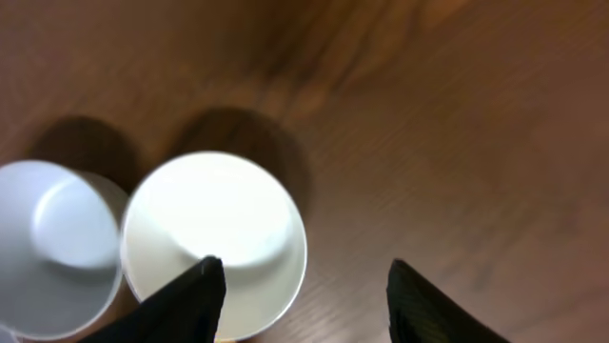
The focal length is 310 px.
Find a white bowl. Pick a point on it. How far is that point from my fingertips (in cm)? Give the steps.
Where the fingertips would meet: pixel (301, 283), depth ≈ 9.5 cm
White bowl: pixel (214, 224), depth ≈ 24.0 cm
Ahead = object depth − fingertip depth = 24.0 − 9.5 = 14.5 cm
Right of the fingertips ≈ -6.8 cm
Down from the fingertips ≈ 0.7 cm
Distance = √(ahead² + right² + down²) = √(14.5² + (-6.8)² + 0.7²) = 16.0 cm
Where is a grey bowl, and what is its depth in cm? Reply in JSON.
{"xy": [57, 242], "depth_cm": 25.3}
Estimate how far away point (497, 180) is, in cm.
22.1
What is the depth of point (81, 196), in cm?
24.9
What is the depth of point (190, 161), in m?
0.199
